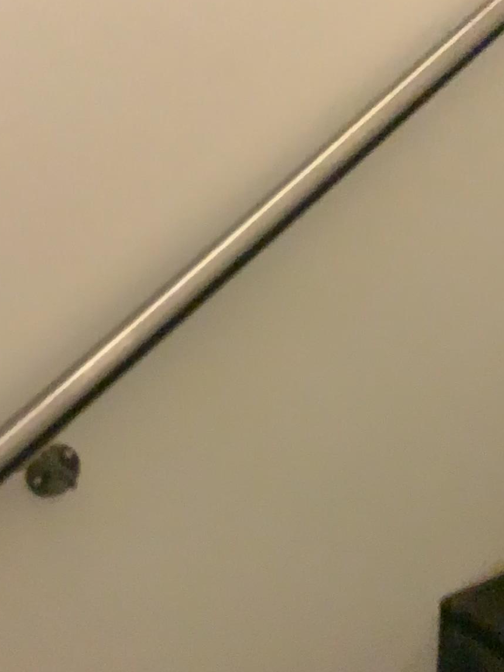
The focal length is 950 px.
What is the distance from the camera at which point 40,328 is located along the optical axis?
0.98 meters

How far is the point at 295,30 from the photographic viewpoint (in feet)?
3.54

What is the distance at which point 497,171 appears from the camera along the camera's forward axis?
1331 mm

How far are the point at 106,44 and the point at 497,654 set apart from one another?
1006 mm

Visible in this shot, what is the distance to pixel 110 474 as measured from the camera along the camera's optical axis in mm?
1065

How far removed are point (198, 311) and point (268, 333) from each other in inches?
4.2

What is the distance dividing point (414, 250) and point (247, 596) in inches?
20.0

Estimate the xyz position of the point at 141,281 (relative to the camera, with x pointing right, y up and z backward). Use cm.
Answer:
(-12, 6, -103)

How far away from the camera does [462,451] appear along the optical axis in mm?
1421

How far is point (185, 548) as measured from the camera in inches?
45.2

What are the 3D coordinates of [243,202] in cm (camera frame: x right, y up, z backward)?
(-1, 15, -109)

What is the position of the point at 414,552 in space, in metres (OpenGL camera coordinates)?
(0.24, -0.33, -1.41)

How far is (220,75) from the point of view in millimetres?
1035

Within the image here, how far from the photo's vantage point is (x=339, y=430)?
4.11 feet

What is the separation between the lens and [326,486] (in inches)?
49.8

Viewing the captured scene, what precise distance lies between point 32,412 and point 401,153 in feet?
1.88
